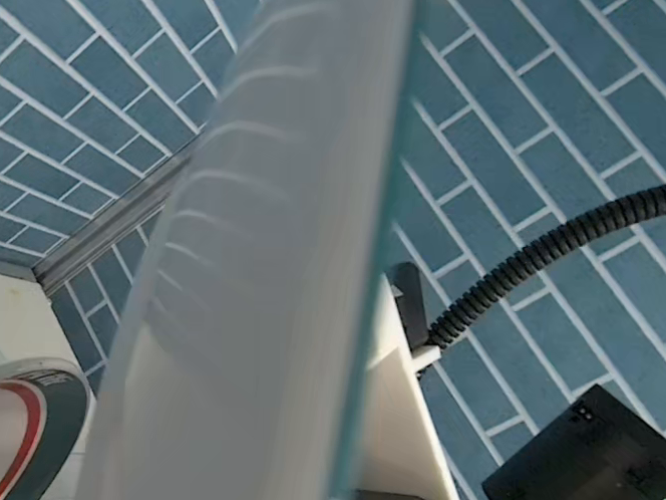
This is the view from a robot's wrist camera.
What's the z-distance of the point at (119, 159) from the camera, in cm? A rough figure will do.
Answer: I'd estimate 74 centimetres.
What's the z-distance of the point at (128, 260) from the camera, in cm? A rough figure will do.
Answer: I'd estimate 83 centimetres.
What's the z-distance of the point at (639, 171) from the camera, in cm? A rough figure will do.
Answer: I'd estimate 81 centimetres.
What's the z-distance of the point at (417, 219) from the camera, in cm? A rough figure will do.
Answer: I'd estimate 83 centimetres.
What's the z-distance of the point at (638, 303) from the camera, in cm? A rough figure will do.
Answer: I'd estimate 79 centimetres.
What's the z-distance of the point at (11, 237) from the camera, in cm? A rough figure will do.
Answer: I'd estimate 72 centimetres.
